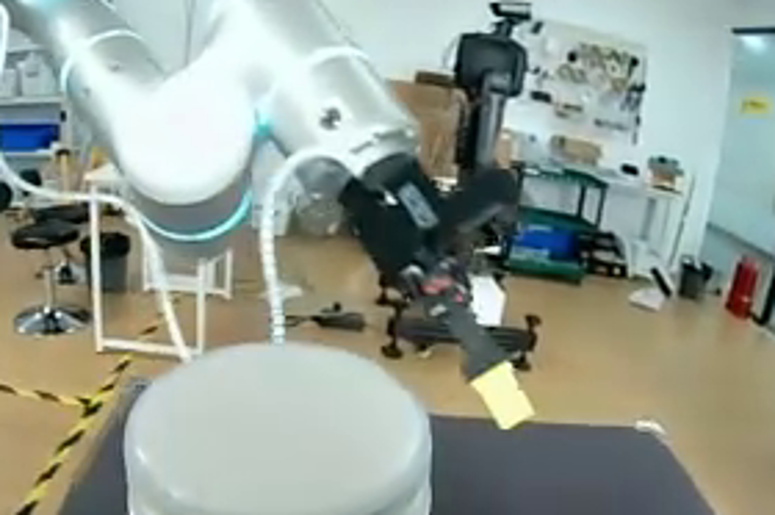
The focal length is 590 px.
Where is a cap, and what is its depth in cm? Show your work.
Location: (275, 458)
Endpoints: (128, 488), (427, 488)
Apparent size = 427 - 128 = 299 px
Physical size ~ 4.0 cm
Distance = focal length * physical size / apparent size = 590 * 4.0 / 299 = 7.9 cm
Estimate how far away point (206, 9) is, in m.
3.83
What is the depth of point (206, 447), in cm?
7.6
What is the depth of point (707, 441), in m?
2.07
